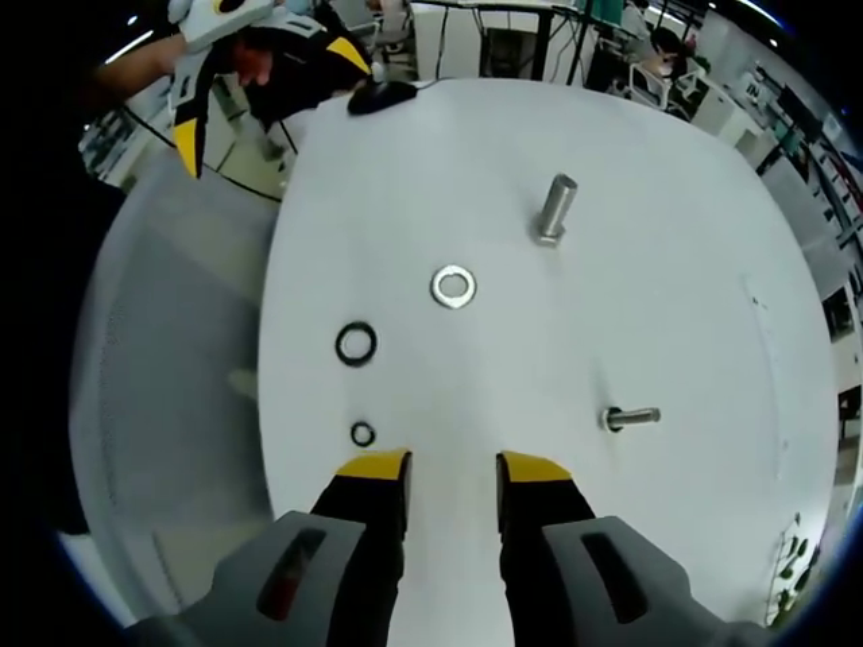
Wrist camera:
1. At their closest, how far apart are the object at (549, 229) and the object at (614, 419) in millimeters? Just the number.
137
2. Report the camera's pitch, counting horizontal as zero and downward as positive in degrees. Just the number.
69
